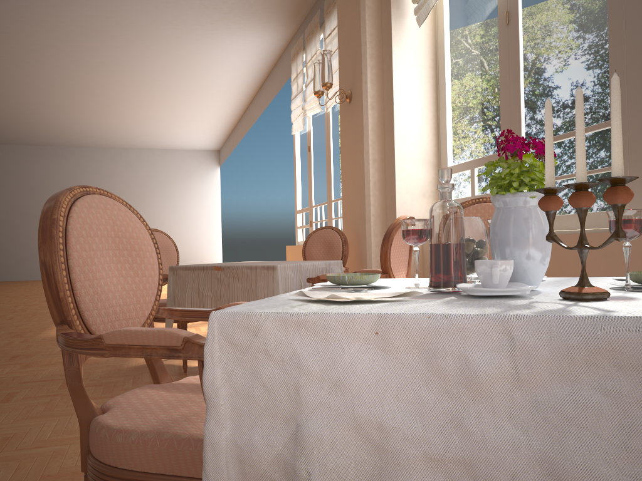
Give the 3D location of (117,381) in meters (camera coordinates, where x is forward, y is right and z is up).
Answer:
(3.31, -1.21, -0.80)

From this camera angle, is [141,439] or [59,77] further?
[59,77]

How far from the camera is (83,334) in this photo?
1097 mm

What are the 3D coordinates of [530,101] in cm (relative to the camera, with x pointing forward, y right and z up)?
(308, 116, 81)

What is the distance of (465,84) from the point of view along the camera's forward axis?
3.72 metres

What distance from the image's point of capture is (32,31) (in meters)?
8.06

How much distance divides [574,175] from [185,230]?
52.5ft

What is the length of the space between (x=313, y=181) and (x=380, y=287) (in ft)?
20.2

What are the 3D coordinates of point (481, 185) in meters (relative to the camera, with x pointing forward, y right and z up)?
(3.56, 1.03, 0.40)

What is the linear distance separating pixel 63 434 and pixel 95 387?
32.5 inches

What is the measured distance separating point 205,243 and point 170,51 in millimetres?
9513

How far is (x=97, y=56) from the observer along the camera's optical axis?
9.13m

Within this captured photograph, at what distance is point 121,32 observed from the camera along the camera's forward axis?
819 centimetres

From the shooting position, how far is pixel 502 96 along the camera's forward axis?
3.31m

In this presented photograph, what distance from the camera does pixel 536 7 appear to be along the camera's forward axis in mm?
3020

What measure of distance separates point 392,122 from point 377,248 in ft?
3.03

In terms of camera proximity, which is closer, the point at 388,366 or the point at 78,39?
the point at 388,366

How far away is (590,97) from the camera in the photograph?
8.73ft

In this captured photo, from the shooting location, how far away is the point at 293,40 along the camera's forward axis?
27.9 ft

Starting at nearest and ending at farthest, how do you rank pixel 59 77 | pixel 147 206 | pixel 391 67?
pixel 391 67 < pixel 59 77 < pixel 147 206

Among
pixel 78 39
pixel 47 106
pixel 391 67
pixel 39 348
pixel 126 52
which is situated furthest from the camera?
pixel 47 106

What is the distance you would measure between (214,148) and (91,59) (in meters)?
8.35

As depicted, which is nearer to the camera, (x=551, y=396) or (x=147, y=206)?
(x=551, y=396)
